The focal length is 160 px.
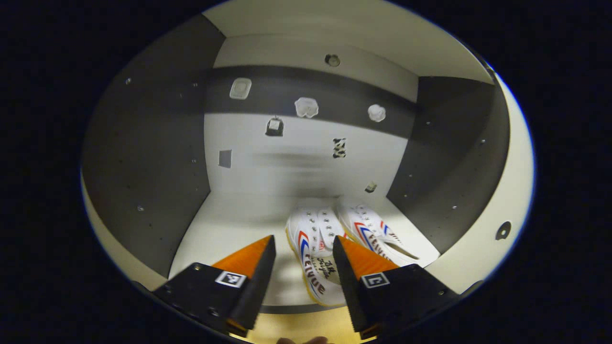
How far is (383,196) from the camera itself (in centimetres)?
42.3

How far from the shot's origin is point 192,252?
0.156m

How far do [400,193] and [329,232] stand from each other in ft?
0.929

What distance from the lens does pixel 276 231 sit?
9.57 inches

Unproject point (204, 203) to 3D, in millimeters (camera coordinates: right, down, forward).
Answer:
(-216, 73, 271)

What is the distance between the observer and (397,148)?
34.4 cm

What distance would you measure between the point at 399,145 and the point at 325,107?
0.227 metres

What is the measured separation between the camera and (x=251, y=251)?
10.8 centimetres

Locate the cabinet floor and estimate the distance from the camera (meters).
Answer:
(229,224), 0.236 meters

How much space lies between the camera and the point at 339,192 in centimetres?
38.7

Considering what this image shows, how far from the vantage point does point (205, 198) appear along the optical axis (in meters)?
0.287

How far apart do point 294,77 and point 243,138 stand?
169mm

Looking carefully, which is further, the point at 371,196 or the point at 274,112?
the point at 371,196

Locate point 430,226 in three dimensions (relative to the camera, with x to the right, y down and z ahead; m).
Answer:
(0.284, 0.136, 0.240)

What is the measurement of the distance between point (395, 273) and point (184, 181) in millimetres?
302

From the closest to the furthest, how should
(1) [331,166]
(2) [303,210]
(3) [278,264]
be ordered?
(3) [278,264] → (2) [303,210] → (1) [331,166]

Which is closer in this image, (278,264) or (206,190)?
(278,264)

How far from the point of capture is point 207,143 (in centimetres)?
26.9
